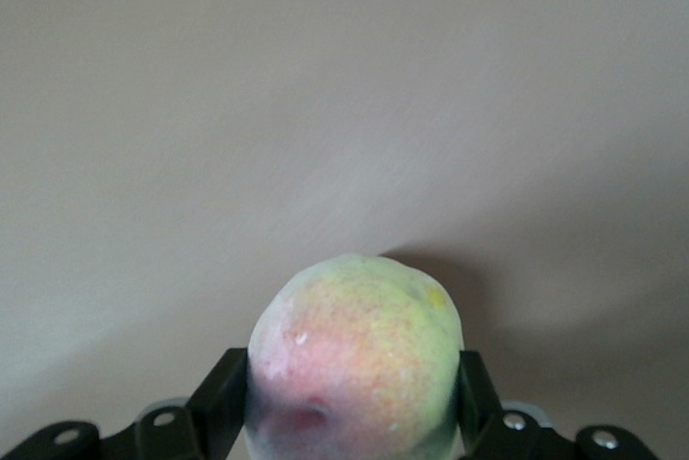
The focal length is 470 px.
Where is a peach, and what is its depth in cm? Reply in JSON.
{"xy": [355, 344], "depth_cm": 13.0}
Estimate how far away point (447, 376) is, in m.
0.14
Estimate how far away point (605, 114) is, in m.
0.18
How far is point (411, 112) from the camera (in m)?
0.20
